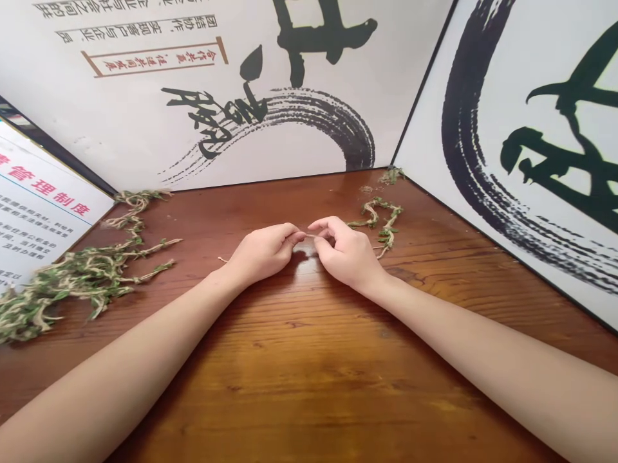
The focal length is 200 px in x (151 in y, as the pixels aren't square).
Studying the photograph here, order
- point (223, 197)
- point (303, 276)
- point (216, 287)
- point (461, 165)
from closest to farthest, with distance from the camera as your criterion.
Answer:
point (216, 287) < point (303, 276) < point (461, 165) < point (223, 197)

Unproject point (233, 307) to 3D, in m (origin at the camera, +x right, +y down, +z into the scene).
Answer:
(-0.105, 0.139, 0.270)

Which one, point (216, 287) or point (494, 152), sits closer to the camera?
point (216, 287)

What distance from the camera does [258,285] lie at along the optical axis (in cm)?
29.5

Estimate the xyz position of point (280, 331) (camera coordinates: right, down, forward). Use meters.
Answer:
(-0.037, 0.163, 0.246)

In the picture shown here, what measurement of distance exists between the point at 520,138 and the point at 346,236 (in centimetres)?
27.2

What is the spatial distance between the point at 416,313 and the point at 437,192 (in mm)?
342

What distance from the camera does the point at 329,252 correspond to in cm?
25.3

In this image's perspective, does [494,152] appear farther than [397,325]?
Yes

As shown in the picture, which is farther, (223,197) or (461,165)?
(223,197)

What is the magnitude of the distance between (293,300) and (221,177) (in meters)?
0.420

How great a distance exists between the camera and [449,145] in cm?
37.3

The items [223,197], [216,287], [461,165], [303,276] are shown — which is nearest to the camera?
[216,287]

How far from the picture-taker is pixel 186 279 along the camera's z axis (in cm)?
30.8

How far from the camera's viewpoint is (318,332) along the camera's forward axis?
245 millimetres

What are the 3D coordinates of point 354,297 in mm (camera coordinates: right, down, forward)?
(60, 118, 278)

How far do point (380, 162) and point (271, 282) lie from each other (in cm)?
48.4

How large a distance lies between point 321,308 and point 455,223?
313mm

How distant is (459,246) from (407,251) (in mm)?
86

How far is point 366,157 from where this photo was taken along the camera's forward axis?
19.92 inches

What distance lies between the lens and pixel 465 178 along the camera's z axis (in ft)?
1.189

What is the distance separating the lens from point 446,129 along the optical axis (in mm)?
370

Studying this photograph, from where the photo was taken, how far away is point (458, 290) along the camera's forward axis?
0.953 feet
